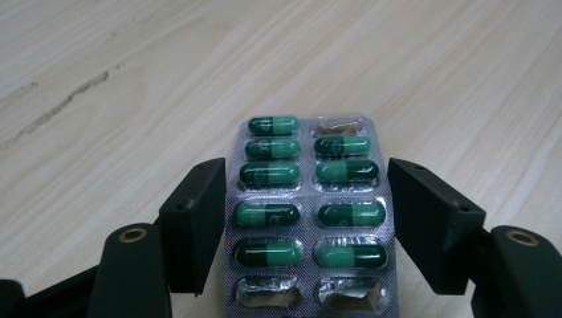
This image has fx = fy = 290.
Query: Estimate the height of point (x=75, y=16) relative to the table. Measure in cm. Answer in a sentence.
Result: Its height is 0.0 cm.
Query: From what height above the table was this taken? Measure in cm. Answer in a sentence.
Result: It's 11.8 cm up.
